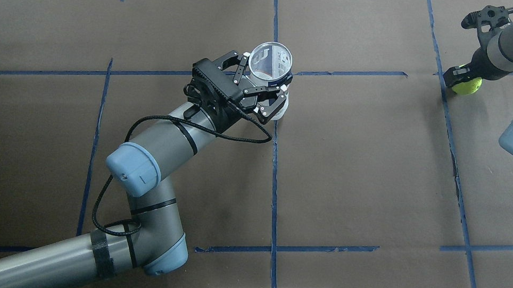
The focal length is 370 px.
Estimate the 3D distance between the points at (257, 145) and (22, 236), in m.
0.514
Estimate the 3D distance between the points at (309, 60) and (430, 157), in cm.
35.7
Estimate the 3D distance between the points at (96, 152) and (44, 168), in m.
0.114
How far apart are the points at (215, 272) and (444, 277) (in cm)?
45.5
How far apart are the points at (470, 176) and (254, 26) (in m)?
0.616
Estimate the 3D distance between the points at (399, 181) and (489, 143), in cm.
22.8
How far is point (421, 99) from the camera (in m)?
0.878
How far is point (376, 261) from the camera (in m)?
0.748
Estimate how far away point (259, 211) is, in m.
0.784
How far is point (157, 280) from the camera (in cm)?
73.2
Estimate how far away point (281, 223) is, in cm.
77.2
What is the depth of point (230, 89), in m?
0.530
